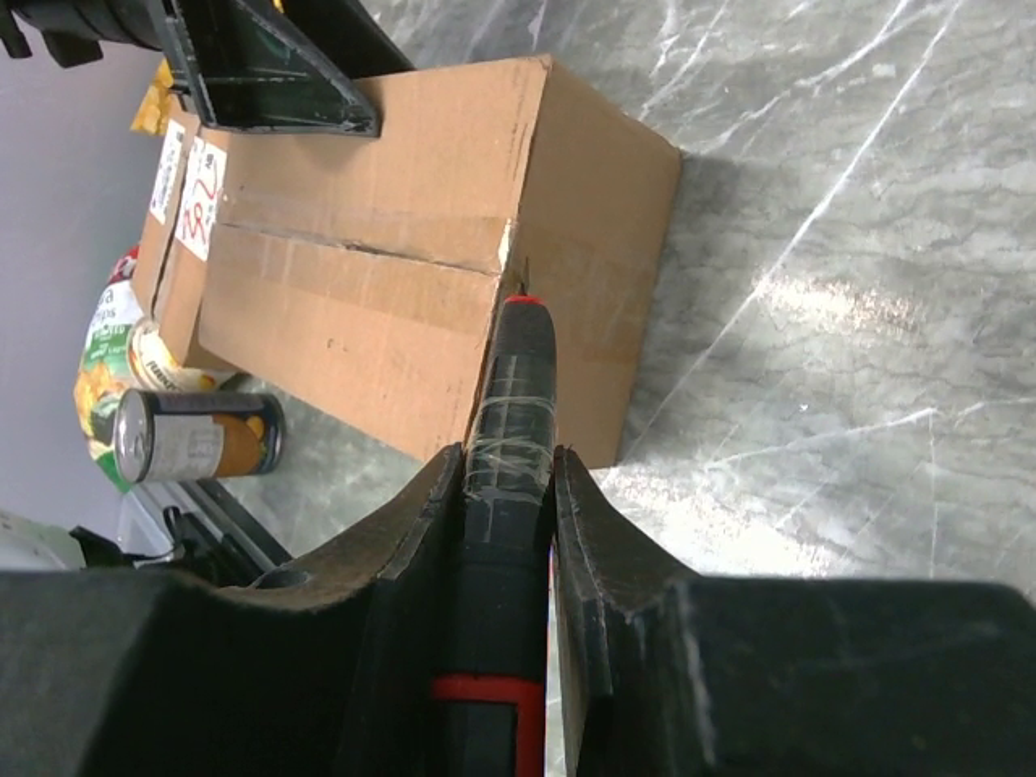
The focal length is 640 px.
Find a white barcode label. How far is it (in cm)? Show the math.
Location: (174, 136)
Edge pixels: (156, 218), (177, 123)
Apparent size = √((177 - 156)² + (218 - 123)²) = 97 px
Actual size ≈ 7.7 cm
Distance = focal length × actual size / apparent size = 640 × 7.7 / 97 = 50.8 cm
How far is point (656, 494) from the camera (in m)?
0.31
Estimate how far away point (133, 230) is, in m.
0.72
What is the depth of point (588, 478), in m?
0.12
